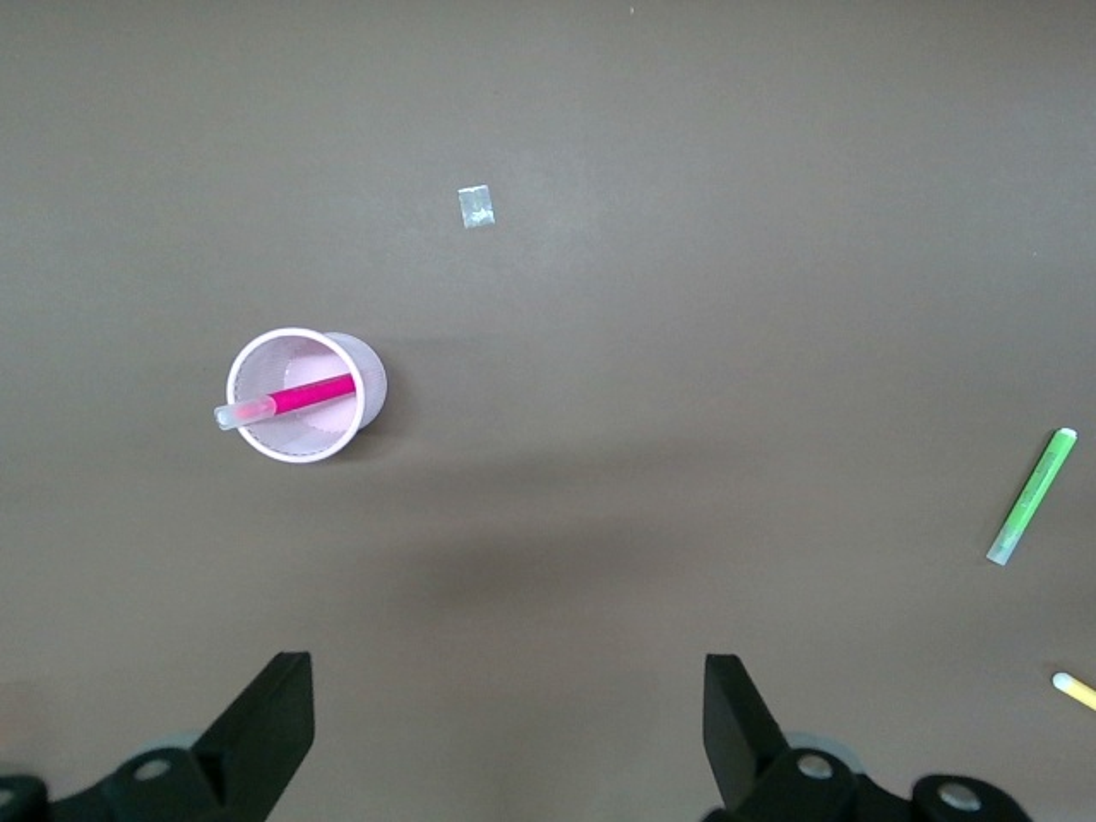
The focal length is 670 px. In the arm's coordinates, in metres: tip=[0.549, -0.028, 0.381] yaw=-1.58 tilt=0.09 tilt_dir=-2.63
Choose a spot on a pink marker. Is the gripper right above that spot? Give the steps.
Pink marker: at (257, 410)
Going straight down, the gripper lands at: (519, 415)
Gap right in the picture ~ -0.172 m
Gap up in the picture ~ 0.023 m
Picture right, in the arm's axes = (cos(yaw), sin(yaw)) = (cos(-1.58), sin(-1.58)) = (-0.009, -1.000)
Picture up, in the arm's axes = (-sin(yaw), cos(yaw)) = (1.000, -0.009)
Move = gap right * picture right + gap up * picture up = -0.172 * (-0.009, -1.000) + 0.023 * (1.000, -0.009) = (0.025, 0.172) m
New position = tip + move = (0.549, -0.028) + (0.025, 0.172) = (0.574, 0.144) m
Length of the move = sqrt(0.025**2 + 0.172**2) = 0.174 m
Lined up (within 0.02 m)? 0.174 >= 0.02, so no
